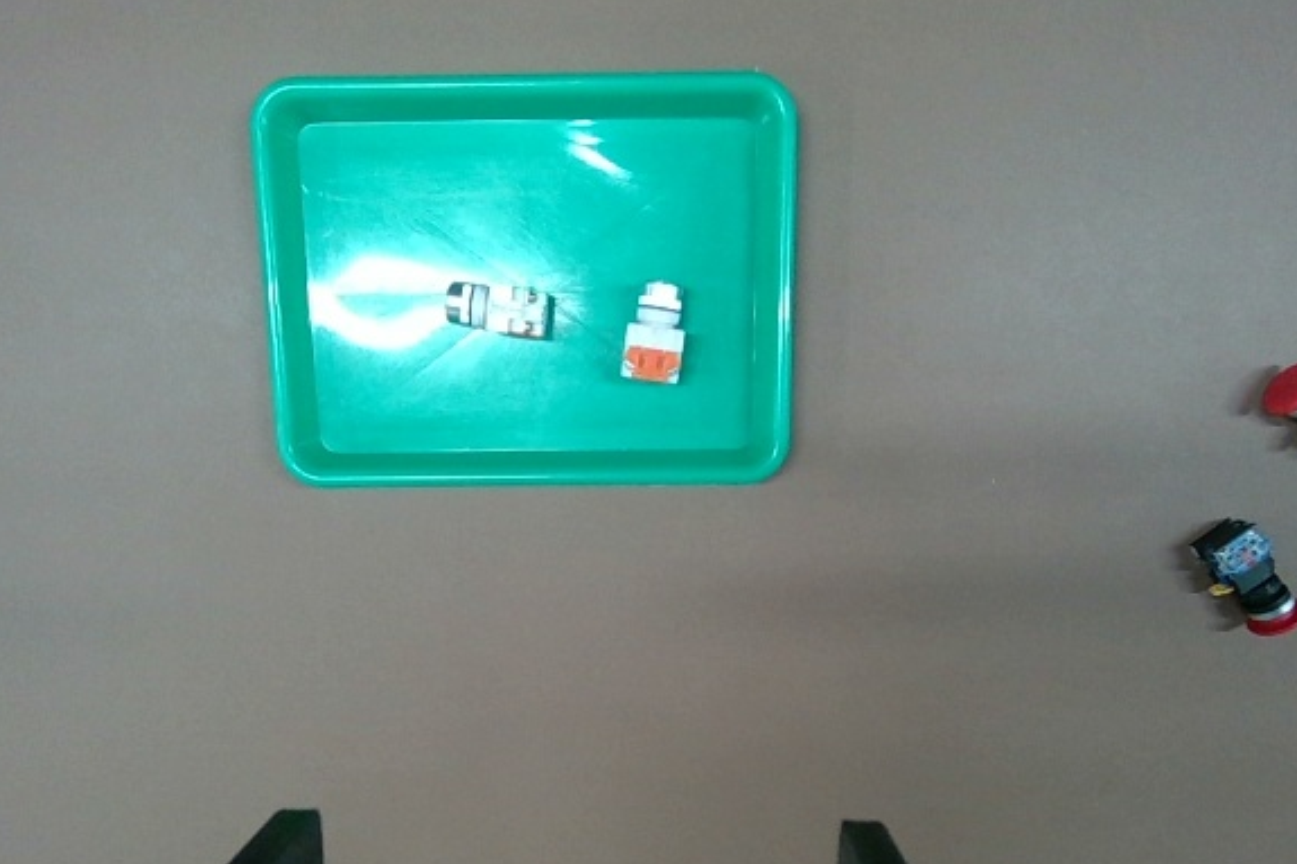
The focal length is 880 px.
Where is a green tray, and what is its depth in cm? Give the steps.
Pixel: (580, 190)
Edges: (267, 278), (792, 278)
Apparent size = 792 − 267 = 525 px
Actual size ≈ 33.5 cm
Distance = focal length × actual size ÷ apparent size = 880 × 33.5 ÷ 525 = 56.2 cm
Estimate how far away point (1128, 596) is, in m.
0.619
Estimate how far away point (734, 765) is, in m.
0.643
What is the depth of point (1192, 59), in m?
0.548
